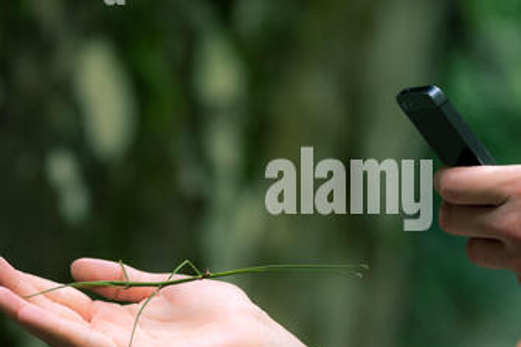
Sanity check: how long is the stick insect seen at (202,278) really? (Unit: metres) around 0.225 metres
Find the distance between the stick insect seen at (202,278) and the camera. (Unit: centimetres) around 87.4 centimetres
